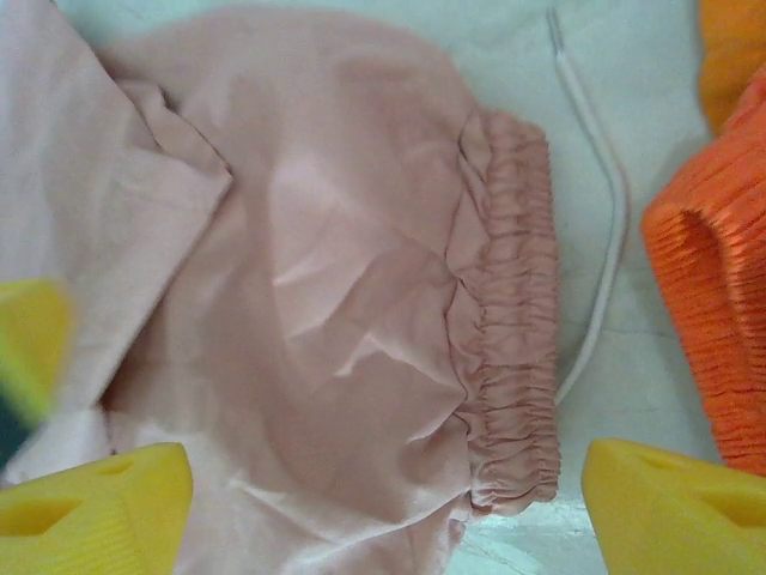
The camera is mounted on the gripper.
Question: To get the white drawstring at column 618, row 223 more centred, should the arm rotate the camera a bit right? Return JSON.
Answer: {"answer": "yes"}

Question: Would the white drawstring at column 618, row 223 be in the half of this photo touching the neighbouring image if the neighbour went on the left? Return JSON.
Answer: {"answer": "no"}

